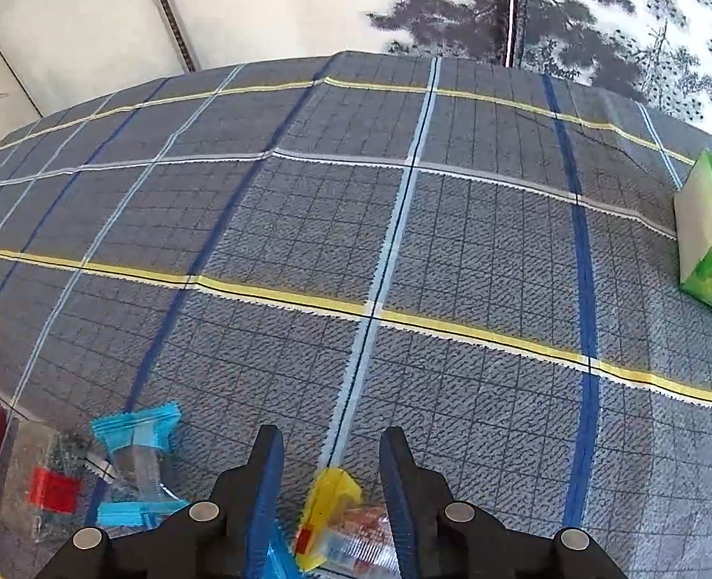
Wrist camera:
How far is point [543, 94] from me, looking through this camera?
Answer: ~28.3 cm.
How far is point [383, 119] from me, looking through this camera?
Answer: ~26.9 cm.
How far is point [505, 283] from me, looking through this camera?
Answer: ~18.3 cm.
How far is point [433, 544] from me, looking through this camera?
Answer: ~6.5 cm.
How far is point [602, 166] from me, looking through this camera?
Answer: ~22.7 cm.
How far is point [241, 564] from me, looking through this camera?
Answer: ~5.9 cm.
